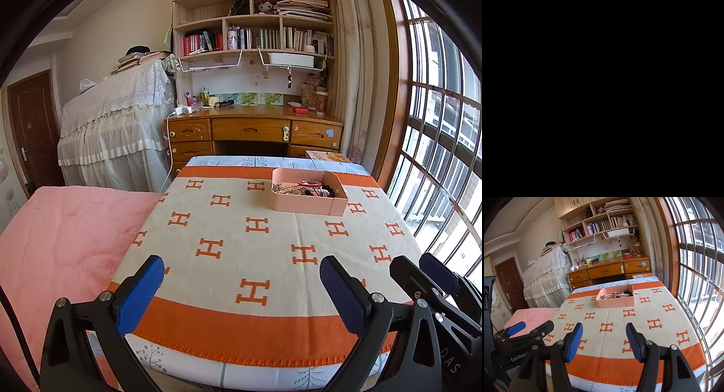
Judging from the image, how far is the wooden desk at pixel [253, 129] from the pink tray at pixel [304, 205]?
A: 66.4 inches B: 32.8 inches C: 16.2 inches
=> B: 32.8 inches
Judging from the image, how far is the spot at [118, 99] from the spot at [215, 72]?
A: 51.7 inches B: 79.7 inches C: 21.7 inches D: 33.5 inches
=> D: 33.5 inches
Judging from the image, how far is the spot at [275, 339] from the spot at [139, 212]?
A: 24.9 inches B: 13.0 inches C: 6.7 inches
=> A: 24.9 inches
